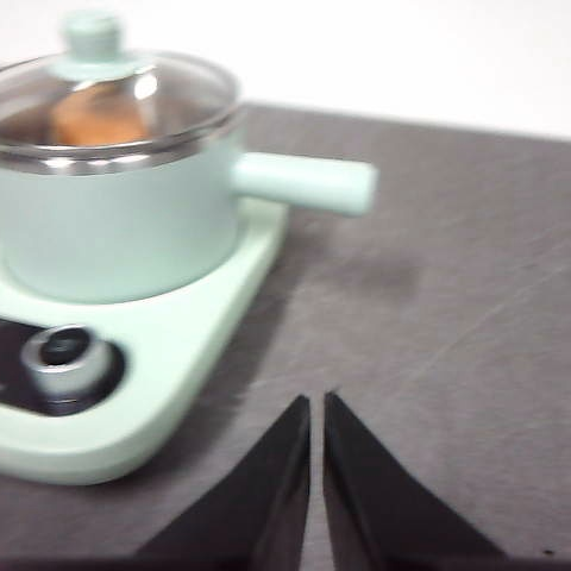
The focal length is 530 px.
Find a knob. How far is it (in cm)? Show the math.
Location: (68, 362)
Edge pixels: (51, 329), (89, 394)
Span in pixels = √((89 − 51)² + (394 − 329)²) = 75 px
Physical span ≈ 3.7 cm
Depth = focal length × physical span ÷ span in pixels = 530 × 3.7 ÷ 75 = 26.1 cm
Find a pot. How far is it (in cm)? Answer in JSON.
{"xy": [110, 165], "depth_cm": 25.7}
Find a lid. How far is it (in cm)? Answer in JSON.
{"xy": [96, 106], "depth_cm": 29.4}
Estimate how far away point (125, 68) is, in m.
0.295
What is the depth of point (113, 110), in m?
0.299
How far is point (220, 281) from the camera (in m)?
0.323
